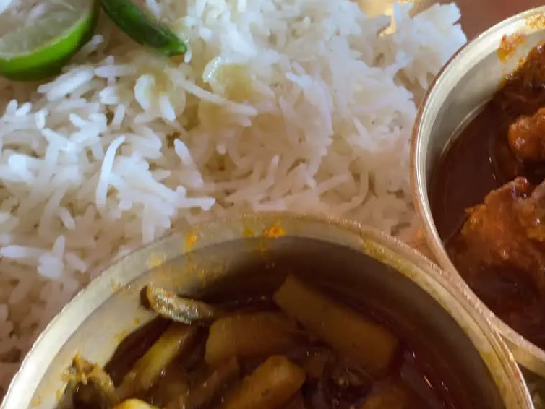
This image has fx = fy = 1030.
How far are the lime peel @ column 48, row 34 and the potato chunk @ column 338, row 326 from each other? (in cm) 12.1
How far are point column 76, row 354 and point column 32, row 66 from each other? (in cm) 9.9
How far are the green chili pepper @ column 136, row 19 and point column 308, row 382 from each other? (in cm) 12.0
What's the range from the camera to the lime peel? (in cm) 27.6
